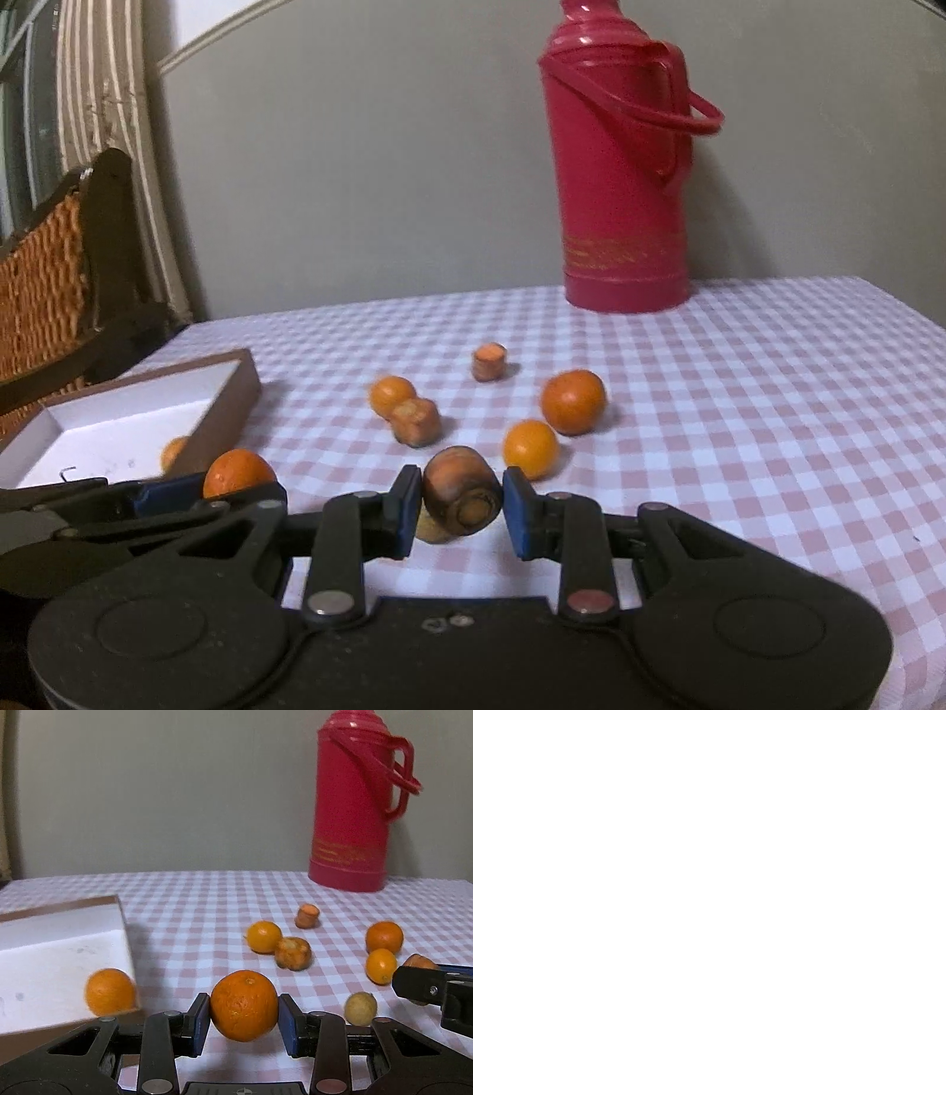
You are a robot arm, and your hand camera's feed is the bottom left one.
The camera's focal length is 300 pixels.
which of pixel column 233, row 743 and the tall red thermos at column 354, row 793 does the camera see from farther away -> Pixel column 233, row 743.
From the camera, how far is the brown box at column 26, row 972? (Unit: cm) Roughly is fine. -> I'd estimate 24 cm.
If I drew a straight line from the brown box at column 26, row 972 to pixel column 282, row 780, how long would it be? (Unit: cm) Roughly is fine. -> About 55 cm.
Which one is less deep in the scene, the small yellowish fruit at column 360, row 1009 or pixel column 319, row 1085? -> Pixel column 319, row 1085 is closer to the camera.
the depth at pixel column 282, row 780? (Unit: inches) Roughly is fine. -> Depth: 22 in.
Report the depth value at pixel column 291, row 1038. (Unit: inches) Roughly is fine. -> Approximately 4 in.
